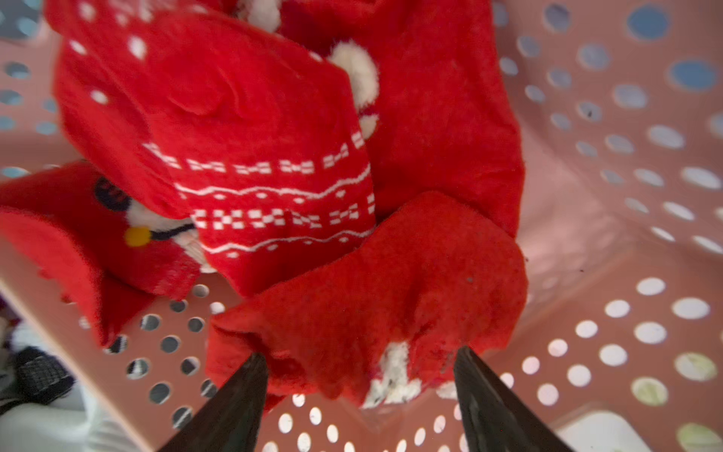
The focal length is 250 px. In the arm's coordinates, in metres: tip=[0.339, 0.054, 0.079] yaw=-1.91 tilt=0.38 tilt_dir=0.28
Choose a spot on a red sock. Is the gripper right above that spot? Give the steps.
Red sock: at (372, 296)
Going straight down, the gripper lands at: (359, 365)
Offset right in the picture: about 0.003 m
Offset up in the picture: about 0.023 m
Picture right, in the arm's axes = (cos(yaw), sin(yaw)) = (cos(-1.91), sin(-1.91)) = (-0.333, -0.943)
Picture up, in the arm's axes = (-sin(yaw), cos(yaw)) = (0.943, -0.333)
Move = offset right * picture right + offset up * picture up = 0.003 * (-0.333, -0.943) + 0.023 * (0.943, -0.333) = (0.021, -0.010) m
Target = tip + move = (0.339, 0.054) + (0.021, -0.010) = (0.360, 0.044) m
Distance to move = sqrt(0.021^2 + (-0.010)^2) = 0.023 m
Lined up (within 0.02 m)? 0.023 >= 0.02, so no
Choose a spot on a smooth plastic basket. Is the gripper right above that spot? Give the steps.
Smooth plastic basket: at (566, 231)
Going straight down, the gripper lands at: (359, 365)
Offset right in the picture: about 0.093 m
Offset up in the picture: about 0.041 m
Picture right, in the arm's axes = (cos(yaw), sin(yaw)) = (cos(-1.91), sin(-1.91)) = (-0.333, -0.943)
Picture up, in the arm's axes = (-sin(yaw), cos(yaw)) = (0.943, -0.333)
Move = offset right * picture right + offset up * picture up = 0.093 * (-0.333, -0.943) + 0.041 * (0.943, -0.333) = (0.008, -0.101) m
Target = tip + move = (0.339, 0.054) + (0.008, -0.101) = (0.347, -0.047) m
Distance to move = sqrt(0.008^2 + (-0.101)^2) = 0.101 m
Lined up (within 0.02 m)? 0.101 >= 0.02, so no
